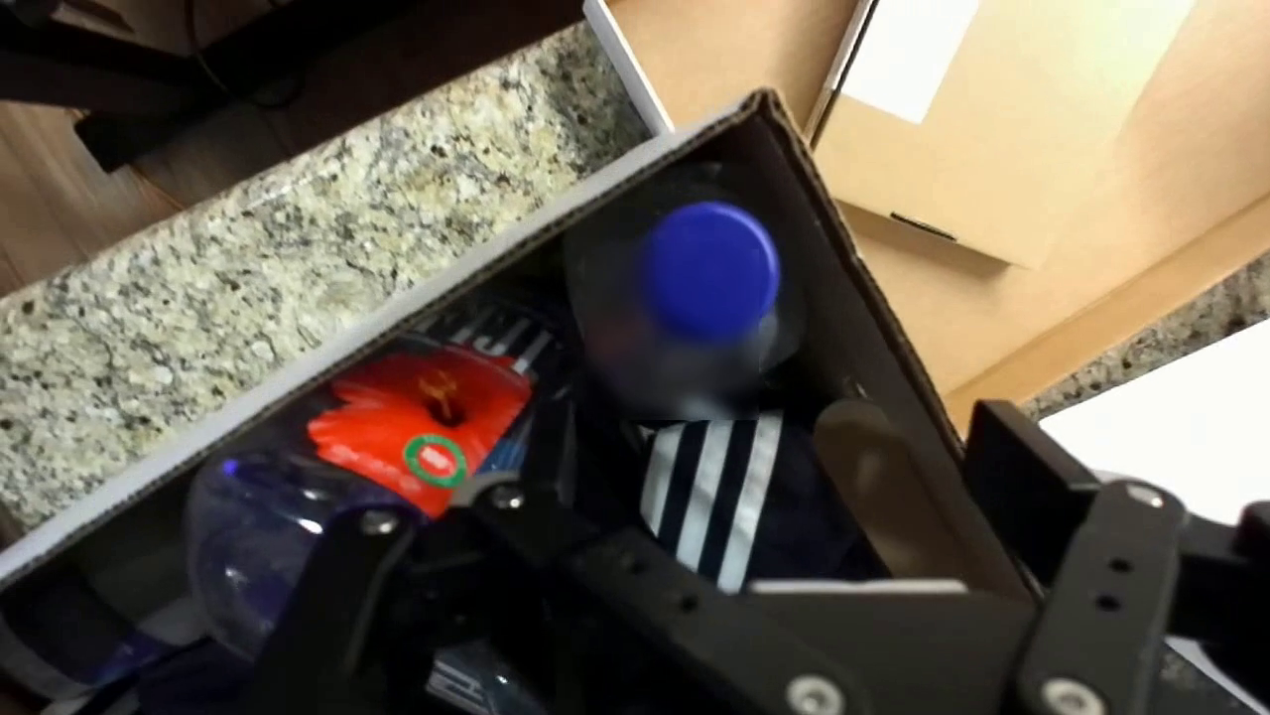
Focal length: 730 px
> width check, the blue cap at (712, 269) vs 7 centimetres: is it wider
no
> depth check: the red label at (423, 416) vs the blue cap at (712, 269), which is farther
the red label
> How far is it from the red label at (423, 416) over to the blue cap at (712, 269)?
8.7 centimetres
